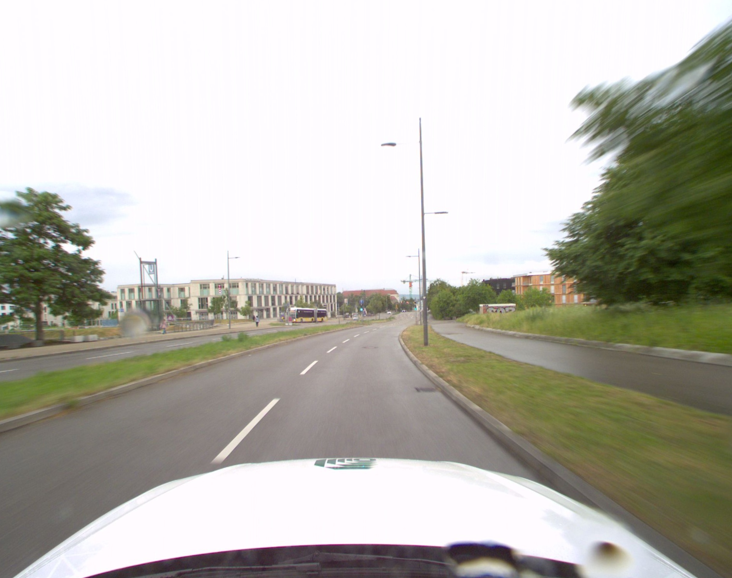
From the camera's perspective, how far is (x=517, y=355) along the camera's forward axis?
12.4 m

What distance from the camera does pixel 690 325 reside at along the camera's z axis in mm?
10988

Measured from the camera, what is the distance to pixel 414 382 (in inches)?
343

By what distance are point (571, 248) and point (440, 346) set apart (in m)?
6.27

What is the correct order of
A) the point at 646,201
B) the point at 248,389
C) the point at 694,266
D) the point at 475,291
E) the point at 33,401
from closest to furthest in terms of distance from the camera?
1. the point at 646,201
2. the point at 694,266
3. the point at 33,401
4. the point at 248,389
5. the point at 475,291

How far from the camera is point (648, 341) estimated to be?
1141 centimetres

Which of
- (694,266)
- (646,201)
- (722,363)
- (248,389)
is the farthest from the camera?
(722,363)

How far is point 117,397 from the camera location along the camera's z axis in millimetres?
6762

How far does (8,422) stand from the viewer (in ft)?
15.5

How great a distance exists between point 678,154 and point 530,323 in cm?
1946

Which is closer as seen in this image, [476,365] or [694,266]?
[694,266]

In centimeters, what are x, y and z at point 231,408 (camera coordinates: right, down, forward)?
(-232, 203, 617)

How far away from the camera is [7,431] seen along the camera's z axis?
4.69 meters

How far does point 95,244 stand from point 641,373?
3284 centimetres

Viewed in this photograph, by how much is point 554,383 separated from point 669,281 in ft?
31.7

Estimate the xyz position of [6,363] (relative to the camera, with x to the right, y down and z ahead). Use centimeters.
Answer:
(-1432, 294, 1377)

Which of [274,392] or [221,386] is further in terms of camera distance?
[221,386]

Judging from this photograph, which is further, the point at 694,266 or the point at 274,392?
the point at 274,392

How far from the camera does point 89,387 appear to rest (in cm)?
673

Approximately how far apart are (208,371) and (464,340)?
13.5 m

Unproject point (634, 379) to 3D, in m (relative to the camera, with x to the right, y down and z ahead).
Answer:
(5.09, 1.74, 7.47)

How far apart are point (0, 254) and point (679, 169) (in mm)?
35552

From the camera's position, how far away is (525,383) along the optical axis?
7429 millimetres
